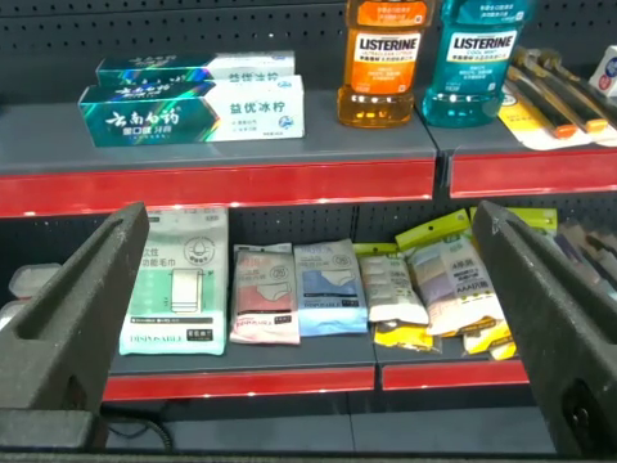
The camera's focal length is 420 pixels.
I'm trying to figure out if the surface at (320, 99) or the surface at (238, 37) is closer to the camera. Which?
=> The surface at (320, 99)
Compared to the surface at (402, 68), how much farther from the lens is the surface at (521, 73)?
=> 10.6 cm
distance camera the surface at (419, 308)
=> 74.7 cm
What depth would a depth sensor at the camera report for the surface at (337, 172)?
=> 38.8 cm
Estimate depth: the surface at (59, 136).
=> 41.7 cm
What distance is there between the surface at (59, 136) and the surface at (419, 308)?
=> 59.9 cm
